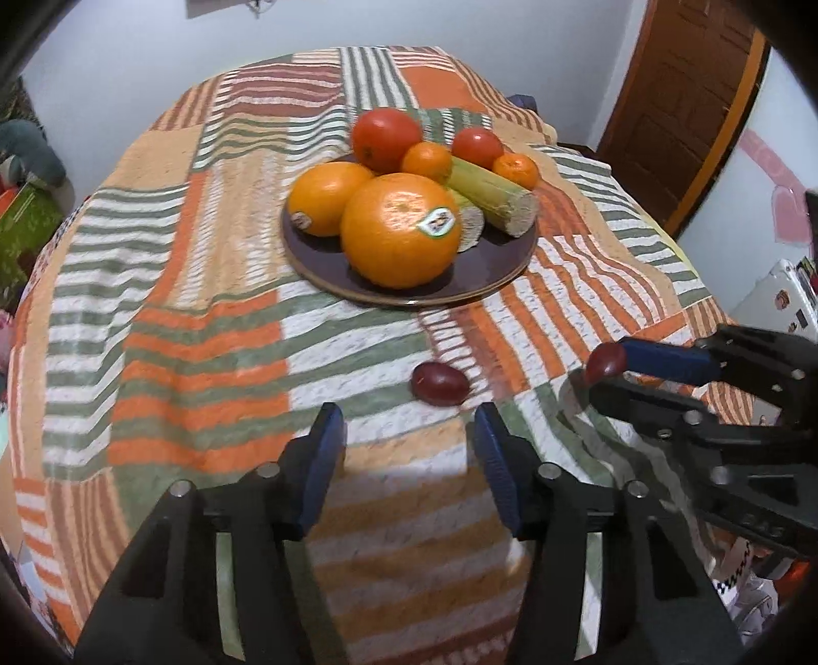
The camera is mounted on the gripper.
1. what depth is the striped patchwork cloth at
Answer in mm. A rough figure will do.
158 millimeters from the camera.
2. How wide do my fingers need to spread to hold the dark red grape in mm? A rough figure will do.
I'd put it at 28 millimeters.
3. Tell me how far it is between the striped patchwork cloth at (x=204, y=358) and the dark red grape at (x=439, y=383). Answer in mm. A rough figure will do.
Close to 137 millimeters.
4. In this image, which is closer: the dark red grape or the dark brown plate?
Looks like the dark red grape.
